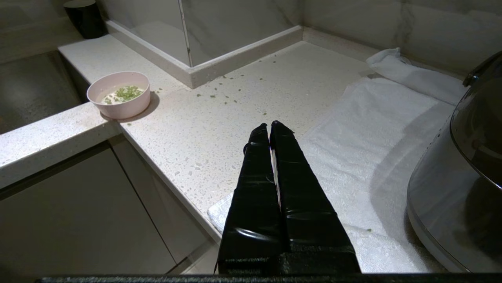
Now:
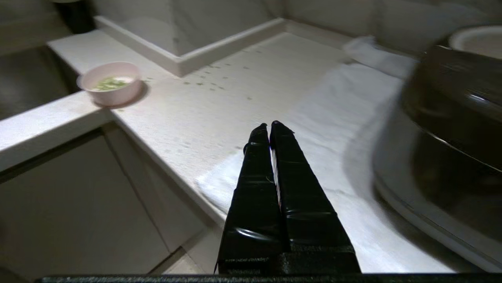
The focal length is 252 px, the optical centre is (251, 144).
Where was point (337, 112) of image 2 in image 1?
[361, 132]
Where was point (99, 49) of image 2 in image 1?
[109, 55]
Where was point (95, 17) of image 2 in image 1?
[107, 22]
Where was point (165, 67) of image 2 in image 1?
[177, 77]
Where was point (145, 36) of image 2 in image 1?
[157, 44]
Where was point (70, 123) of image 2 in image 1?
[76, 137]
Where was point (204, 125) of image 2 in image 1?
[217, 143]
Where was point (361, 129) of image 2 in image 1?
[388, 153]
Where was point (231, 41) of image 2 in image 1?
[246, 50]
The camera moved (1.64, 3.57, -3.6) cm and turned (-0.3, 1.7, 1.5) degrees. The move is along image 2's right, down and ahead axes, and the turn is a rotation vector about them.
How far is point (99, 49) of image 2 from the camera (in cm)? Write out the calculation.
Same point in image 1: (109, 55)
Lens distortion: small
With the camera's turn undone = (109, 55) rotated by (0.3, -1.7, -1.5) degrees = (96, 56)
Parallax in y = 56 - 49 = 7 px, too small to triangulate
Depth ≈ 74.7 cm
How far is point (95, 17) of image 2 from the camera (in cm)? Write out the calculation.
Same point in image 1: (107, 22)
Lens distortion: small
With the camera's turn undone = (107, 22) rotated by (0.3, -1.7, -1.5) degrees = (93, 22)
Parallax in y = 22 - 17 = 5 px, too small to triangulate
Depth ≈ 82.4 cm
